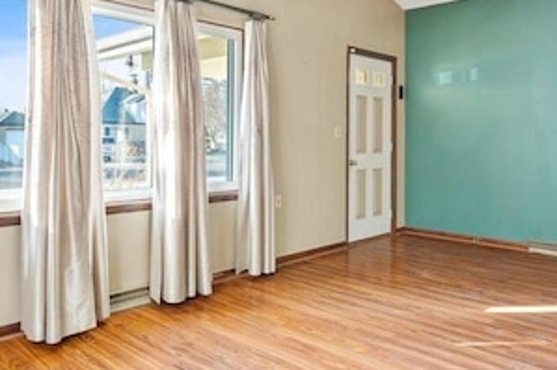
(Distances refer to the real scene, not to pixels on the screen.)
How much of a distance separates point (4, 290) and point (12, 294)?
0.05 metres

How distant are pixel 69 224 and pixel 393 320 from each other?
2042mm

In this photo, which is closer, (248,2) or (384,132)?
(248,2)

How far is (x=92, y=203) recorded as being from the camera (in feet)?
9.52

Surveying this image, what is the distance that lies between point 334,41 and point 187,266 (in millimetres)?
2679

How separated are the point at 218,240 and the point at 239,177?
528mm

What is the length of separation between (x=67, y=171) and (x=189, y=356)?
1192 mm

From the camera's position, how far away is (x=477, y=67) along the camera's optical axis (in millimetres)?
5475

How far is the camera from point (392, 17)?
569cm

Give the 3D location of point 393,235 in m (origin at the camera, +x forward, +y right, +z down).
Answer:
(5.91, 1.26, 0.53)

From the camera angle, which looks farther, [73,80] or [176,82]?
[176,82]

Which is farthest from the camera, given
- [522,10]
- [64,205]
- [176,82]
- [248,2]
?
[522,10]

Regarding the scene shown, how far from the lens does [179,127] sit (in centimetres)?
334

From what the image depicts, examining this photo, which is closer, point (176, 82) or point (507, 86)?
point (176, 82)

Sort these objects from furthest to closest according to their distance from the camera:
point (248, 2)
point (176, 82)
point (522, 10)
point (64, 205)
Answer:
point (522, 10), point (248, 2), point (176, 82), point (64, 205)

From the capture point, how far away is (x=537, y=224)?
207 inches

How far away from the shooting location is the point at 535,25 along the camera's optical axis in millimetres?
5098

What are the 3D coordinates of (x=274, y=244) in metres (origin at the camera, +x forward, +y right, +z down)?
(4.31, -0.06, 0.48)

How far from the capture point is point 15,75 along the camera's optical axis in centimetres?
280

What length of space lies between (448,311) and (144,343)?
1960 millimetres

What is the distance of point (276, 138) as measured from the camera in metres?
4.41

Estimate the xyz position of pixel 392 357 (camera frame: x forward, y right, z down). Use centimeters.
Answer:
(277, 56, 88)

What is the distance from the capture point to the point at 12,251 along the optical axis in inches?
108
